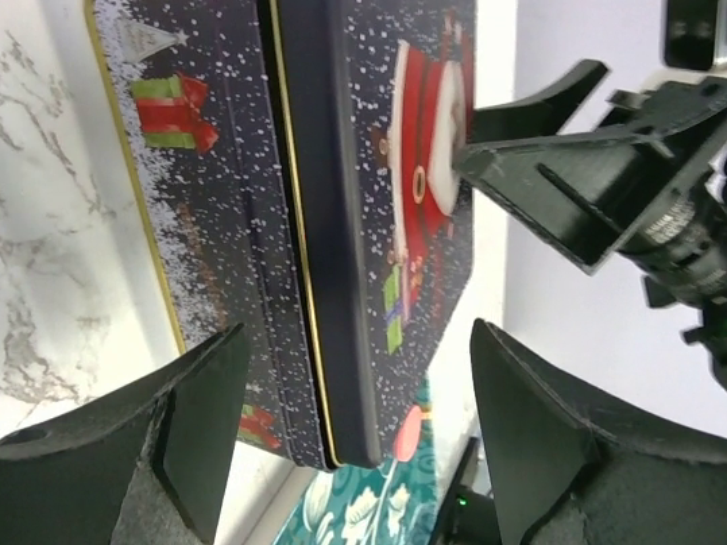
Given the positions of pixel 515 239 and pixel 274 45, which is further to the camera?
pixel 515 239

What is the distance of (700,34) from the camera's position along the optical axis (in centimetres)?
26.9

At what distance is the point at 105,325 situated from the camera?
161mm

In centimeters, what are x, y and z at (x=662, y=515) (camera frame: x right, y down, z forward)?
(3.1, 2.5, 5.5)

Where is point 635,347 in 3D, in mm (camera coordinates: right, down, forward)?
(394, 108, 761)

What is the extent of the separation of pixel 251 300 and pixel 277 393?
34 millimetres

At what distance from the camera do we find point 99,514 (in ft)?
0.21

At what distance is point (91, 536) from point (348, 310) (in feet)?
0.30

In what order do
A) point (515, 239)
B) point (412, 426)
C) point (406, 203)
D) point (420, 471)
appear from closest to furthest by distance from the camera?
point (406, 203) → point (412, 426) → point (420, 471) → point (515, 239)

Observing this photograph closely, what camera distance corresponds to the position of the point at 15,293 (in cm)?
13.4

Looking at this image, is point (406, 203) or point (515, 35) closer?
point (406, 203)

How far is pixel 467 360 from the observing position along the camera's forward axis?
60.1 cm

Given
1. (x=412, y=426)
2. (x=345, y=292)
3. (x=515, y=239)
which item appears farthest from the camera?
(x=515, y=239)

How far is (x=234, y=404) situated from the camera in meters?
0.13

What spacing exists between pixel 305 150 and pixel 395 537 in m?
0.41

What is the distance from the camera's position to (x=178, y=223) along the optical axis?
15.3cm

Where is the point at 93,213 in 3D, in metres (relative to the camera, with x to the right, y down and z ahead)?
(-0.078, -0.017, 0.151)

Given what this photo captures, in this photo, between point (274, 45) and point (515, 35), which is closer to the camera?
point (274, 45)

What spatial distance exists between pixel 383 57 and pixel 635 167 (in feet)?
0.50

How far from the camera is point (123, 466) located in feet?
0.23

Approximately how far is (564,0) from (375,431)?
592 millimetres

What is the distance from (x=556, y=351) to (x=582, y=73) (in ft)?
1.95

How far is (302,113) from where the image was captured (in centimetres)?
12.5
